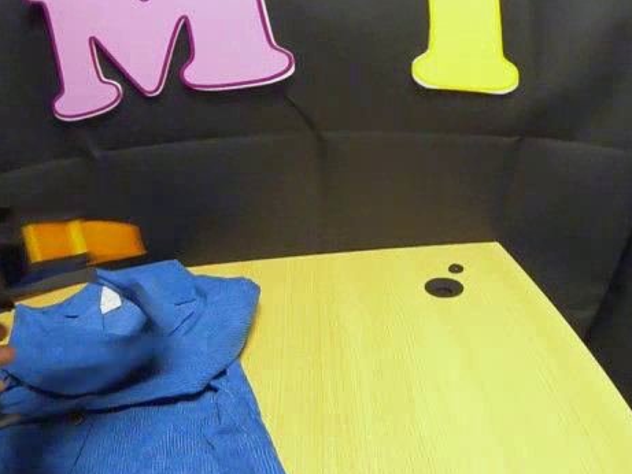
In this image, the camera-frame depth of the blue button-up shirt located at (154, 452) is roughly 33.4 cm.
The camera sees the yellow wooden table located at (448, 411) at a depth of 37.5 cm.
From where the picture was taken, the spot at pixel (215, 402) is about 40.0 cm away.
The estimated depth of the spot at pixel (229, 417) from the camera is 37.7 cm.
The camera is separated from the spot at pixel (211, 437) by 35.3 cm.
